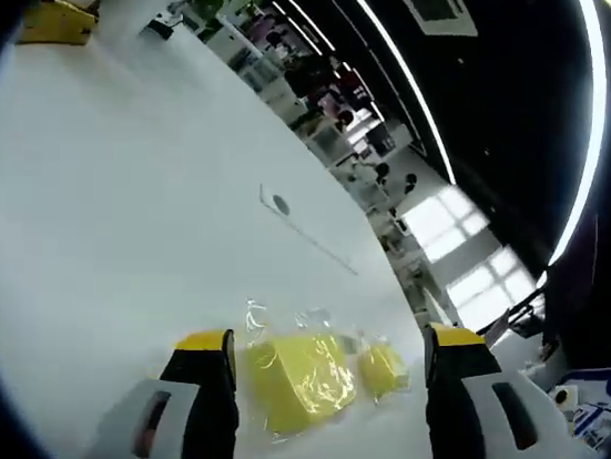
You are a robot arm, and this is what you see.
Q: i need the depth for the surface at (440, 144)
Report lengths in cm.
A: Around 416.0 centimeters.
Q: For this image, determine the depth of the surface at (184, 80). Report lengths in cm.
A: Roughly 33.4 centimeters from the viewpoint.
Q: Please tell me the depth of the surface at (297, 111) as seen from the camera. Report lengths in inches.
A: Looks like 107.3 inches.
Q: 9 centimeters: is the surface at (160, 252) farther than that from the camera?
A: yep
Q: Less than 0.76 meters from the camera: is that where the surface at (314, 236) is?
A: yep
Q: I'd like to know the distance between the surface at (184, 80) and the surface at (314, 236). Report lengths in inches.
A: I'd say 15.5 inches.
